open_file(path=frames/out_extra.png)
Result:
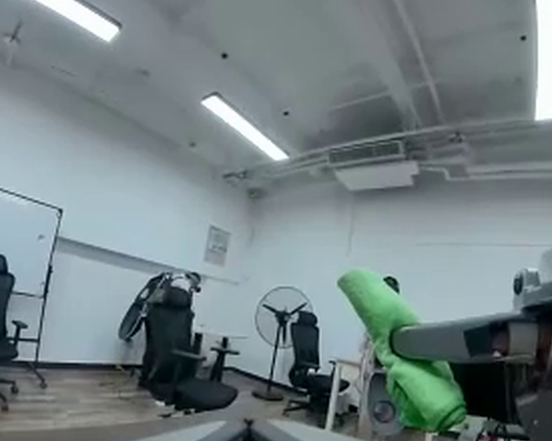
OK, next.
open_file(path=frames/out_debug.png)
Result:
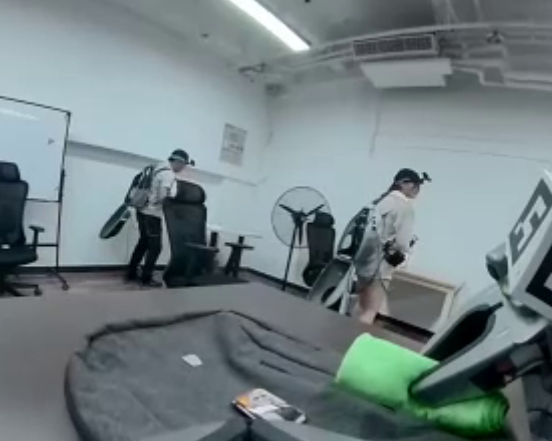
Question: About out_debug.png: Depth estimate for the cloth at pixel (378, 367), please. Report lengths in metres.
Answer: The z-distance from the camera to the cloth at pixel (378, 367) is 0.23 m.

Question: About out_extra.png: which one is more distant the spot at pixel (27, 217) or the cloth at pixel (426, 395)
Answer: Measured from the camera, the farther of the spot at pixel (27, 217) and the cloth at pixel (426, 395) is the spot at pixel (27, 217).

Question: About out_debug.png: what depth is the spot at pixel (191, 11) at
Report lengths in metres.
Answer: Seen from the camera, the spot at pixel (191, 11) lies at a depth of 3.03 m.

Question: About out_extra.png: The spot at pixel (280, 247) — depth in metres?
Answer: The camera is separated from the spot at pixel (280, 247) by 4.46 m.

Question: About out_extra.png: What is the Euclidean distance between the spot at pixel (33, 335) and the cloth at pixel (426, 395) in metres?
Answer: The distance of the spot at pixel (33, 335) from the cloth at pixel (426, 395) is about 3.22 m.

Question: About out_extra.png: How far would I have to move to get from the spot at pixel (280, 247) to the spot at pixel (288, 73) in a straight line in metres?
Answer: The estimated distance from the spot at pixel (288, 73) to the spot at pixel (280, 247) is 2.40 m.

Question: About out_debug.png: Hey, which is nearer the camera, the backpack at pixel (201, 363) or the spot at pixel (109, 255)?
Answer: The backpack at pixel (201, 363) and the spot at pixel (109, 255) differ in depth, and the closer of them is the backpack at pixel (201, 363).

